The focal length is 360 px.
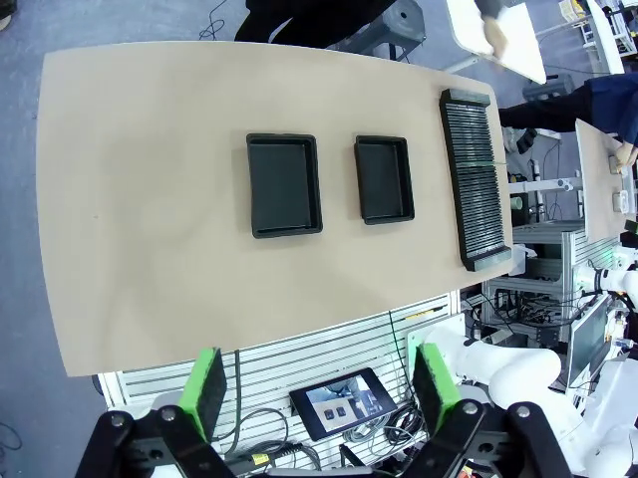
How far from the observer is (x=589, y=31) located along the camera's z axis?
3468 millimetres

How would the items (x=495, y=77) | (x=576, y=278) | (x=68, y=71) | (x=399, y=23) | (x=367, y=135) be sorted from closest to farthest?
1. (x=68, y=71)
2. (x=367, y=135)
3. (x=399, y=23)
4. (x=576, y=278)
5. (x=495, y=77)

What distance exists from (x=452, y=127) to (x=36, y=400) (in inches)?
73.62

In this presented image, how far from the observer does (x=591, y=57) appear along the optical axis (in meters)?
3.67

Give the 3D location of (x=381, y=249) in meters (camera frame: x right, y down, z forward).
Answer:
(0.137, 0.013, 0.791)

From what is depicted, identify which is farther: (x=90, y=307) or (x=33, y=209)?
(x=33, y=209)

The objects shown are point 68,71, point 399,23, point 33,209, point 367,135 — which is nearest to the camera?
point 68,71

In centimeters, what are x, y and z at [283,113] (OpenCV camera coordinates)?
(-7.1, -25.8, 67.7)

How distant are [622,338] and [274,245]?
9.287 feet

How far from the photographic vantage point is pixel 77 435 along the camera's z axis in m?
1.18

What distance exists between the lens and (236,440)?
73.1 centimetres

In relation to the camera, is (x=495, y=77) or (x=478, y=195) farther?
(x=495, y=77)

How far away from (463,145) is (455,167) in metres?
0.07

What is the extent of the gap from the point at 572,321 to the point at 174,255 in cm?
189.5

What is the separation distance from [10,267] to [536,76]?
7.360 feet

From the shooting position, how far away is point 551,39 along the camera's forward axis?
10.024ft

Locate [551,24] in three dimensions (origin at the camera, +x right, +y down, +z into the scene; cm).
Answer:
(280.7, -265.4, 310.5)

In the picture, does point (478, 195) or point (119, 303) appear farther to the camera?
point (478, 195)

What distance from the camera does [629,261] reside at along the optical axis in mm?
1824

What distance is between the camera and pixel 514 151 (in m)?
2.48

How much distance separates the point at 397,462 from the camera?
1.00 metres

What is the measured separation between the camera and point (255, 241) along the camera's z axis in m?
0.66

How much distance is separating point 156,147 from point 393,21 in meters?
1.31
